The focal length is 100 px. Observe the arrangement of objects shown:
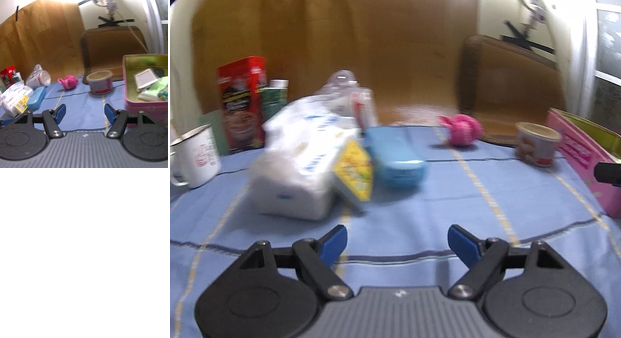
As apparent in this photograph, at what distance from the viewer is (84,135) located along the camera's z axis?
5.5 cm

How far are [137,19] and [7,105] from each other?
2.616 feet

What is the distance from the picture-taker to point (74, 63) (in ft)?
1.81

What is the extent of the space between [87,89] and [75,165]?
1.095 ft

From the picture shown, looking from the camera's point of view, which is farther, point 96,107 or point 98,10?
point 98,10

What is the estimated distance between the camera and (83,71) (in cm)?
54.2

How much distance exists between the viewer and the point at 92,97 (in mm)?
303

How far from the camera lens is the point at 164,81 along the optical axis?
0.707ft

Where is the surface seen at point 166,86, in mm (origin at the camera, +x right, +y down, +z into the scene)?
(229, 9, 196)

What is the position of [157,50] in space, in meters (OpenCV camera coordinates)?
(0.475, -0.216, 0.458)

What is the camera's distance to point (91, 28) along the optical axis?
466 millimetres

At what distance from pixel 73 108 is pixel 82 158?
24.7 centimetres

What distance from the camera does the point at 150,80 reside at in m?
0.23

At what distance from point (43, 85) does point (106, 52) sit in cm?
38.1

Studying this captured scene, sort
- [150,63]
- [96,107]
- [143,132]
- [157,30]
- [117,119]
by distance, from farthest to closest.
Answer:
[157,30] → [150,63] → [96,107] → [117,119] → [143,132]

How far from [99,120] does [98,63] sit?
13.77 inches

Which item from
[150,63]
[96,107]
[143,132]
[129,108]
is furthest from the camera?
[150,63]

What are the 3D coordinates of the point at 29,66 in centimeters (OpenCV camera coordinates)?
(-36.7, -11.6, 56.3)

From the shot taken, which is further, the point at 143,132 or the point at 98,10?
the point at 98,10

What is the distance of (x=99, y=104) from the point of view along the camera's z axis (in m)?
0.27

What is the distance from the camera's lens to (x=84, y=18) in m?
0.44

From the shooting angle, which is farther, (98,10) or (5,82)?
(5,82)

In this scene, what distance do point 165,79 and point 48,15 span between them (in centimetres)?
62.4
